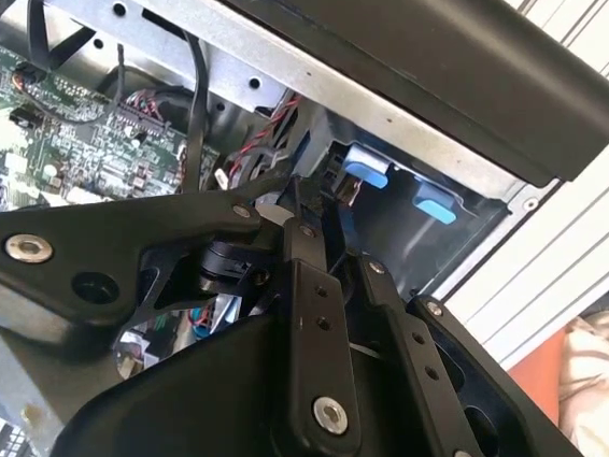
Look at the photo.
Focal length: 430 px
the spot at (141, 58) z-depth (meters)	0.264
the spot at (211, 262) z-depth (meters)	0.105
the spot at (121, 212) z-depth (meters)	0.085
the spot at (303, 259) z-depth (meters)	0.107
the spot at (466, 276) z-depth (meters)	0.168
